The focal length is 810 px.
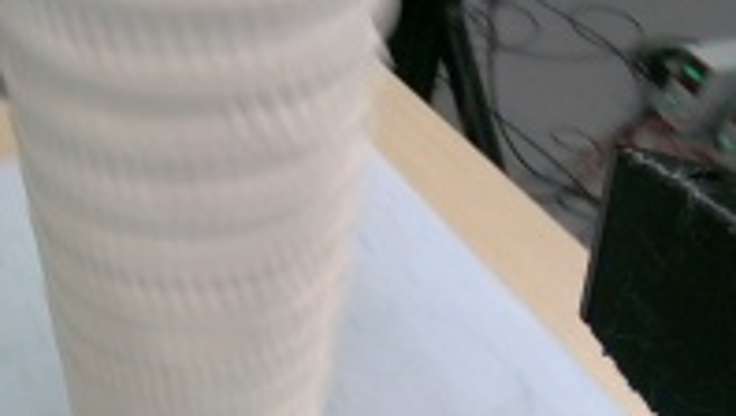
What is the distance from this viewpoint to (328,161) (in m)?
0.164

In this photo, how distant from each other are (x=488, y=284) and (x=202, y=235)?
0.273 meters

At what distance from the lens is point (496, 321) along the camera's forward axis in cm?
39.5

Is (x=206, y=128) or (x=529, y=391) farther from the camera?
(x=529, y=391)

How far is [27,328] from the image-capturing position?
34.7cm

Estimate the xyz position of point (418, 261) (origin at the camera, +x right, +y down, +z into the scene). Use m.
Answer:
(0.023, 0.027, 0.416)

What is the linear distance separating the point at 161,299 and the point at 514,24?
185.9cm

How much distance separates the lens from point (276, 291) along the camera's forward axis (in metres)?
0.178

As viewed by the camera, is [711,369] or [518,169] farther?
[518,169]

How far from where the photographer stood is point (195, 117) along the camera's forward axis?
0.138 metres

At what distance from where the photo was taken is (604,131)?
1669 mm

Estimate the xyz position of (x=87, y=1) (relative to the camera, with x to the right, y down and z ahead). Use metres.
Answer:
(-0.044, -0.033, 0.124)

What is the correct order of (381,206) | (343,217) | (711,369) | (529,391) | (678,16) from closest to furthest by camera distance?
(711,369) → (343,217) → (529,391) → (381,206) → (678,16)

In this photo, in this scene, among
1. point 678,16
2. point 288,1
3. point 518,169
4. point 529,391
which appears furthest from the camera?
point 678,16

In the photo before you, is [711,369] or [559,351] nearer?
[711,369]

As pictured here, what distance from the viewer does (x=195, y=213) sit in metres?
0.152

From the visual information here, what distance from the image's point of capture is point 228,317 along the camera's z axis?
0.175 meters

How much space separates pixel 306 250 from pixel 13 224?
10.79 inches

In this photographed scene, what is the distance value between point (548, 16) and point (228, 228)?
192.1 cm

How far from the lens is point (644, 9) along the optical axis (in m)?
2.045

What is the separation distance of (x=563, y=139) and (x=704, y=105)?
241 mm

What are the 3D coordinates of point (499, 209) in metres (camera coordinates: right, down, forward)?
(0.071, 0.001, 0.470)
